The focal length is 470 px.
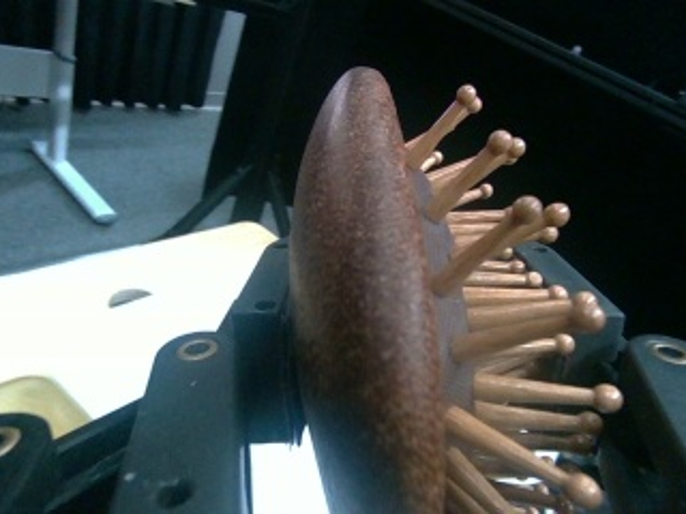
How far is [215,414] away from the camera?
64 millimetres

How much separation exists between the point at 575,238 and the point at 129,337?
38.26 inches

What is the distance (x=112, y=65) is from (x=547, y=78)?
184.9cm

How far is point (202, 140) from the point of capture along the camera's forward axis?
2290 mm

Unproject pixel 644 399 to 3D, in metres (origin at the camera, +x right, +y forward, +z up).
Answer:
(0.046, 0.068, -0.022)

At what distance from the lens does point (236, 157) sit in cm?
157.5

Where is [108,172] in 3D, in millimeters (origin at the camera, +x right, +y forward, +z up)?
(-877, 1774, 317)

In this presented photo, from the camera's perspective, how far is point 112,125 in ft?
6.79

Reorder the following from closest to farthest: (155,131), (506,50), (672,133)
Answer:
(672,133) < (506,50) < (155,131)

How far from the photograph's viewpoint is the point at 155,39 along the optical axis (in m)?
2.13

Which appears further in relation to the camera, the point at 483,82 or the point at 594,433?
the point at 483,82

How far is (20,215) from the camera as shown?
142.8cm

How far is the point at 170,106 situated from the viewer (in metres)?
2.40

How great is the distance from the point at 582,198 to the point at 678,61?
324 millimetres

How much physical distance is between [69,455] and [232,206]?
5.822 feet

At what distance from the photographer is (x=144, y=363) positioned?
0.40 m

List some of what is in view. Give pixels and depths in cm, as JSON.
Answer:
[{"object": "hairbrush", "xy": [380, 322], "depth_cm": 6.3}]

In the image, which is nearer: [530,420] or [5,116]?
[530,420]
